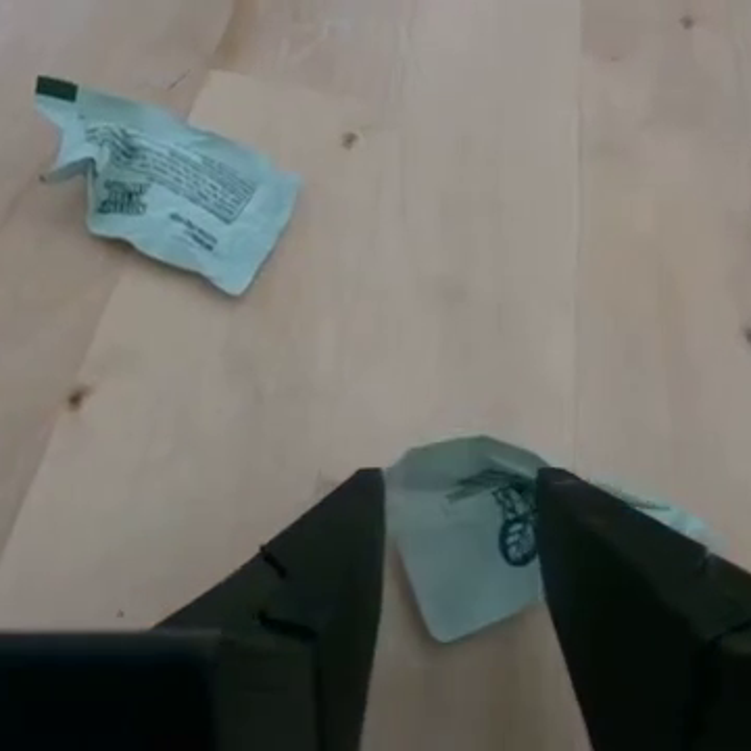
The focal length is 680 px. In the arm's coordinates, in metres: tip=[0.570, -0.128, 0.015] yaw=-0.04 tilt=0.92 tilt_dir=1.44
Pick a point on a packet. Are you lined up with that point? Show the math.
Packet: pixel (190, 197)
Where the gripper would land if it went straight down: (446, 516)
Offset right in the picture ≈ -0.053 m
Offset up in the picture ≈ 0.062 m
Picture right, in the arm's axes = (cos(yaw), sin(yaw)) = (cos(-0.04), sin(-0.04)) = (0.999, -0.040)
Picture up, in the arm's axes = (-sin(yaw), cos(yaw)) = (0.040, 0.999)
Move = offset right × picture right + offset up × picture up = -0.053 × (0.999, -0.040) + 0.062 × (0.040, 0.999) = (-0.050, 0.064) m
New position = tip + move = (0.570, -0.128) + (-0.050, 0.064) = (0.520, -0.064) m
Distance to move = √((-0.050)² + 0.064²) = 0.081 m
Lined up (within 0.02 m)? 0.081 ≥ 0.02, so no
